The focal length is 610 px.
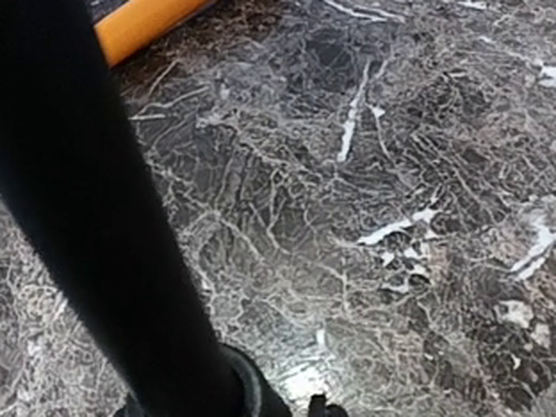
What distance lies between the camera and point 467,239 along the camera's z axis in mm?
270

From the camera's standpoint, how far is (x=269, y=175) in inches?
12.65

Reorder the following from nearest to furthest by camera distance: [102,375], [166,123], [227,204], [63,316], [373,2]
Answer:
[102,375]
[63,316]
[227,204]
[166,123]
[373,2]

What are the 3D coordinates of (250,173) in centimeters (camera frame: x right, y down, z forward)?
(-1.5, -1.9, 32.6)

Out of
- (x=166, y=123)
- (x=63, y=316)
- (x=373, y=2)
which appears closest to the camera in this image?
(x=63, y=316)

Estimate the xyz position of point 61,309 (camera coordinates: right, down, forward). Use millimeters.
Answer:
(-106, 52, 288)

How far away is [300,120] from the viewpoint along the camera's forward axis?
34.4 cm

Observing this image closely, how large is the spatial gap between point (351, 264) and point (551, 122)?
136 millimetres

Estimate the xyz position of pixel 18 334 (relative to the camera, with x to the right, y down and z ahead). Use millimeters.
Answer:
(-127, 66, 282)

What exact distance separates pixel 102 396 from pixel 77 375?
0.70 inches

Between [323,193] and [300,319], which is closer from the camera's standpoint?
[300,319]

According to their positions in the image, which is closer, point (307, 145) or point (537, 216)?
point (537, 216)

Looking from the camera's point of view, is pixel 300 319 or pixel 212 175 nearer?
pixel 300 319

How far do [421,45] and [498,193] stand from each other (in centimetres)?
12.8

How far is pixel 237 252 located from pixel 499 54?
0.199 m

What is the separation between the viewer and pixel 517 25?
361 millimetres

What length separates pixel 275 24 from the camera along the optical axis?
417 mm

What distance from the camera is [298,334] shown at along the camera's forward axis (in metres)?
0.257

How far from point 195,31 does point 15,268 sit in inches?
8.67

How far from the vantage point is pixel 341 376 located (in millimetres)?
241

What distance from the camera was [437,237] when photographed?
0.275 meters

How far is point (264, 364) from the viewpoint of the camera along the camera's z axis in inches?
9.89

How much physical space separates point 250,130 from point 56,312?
5.82 inches
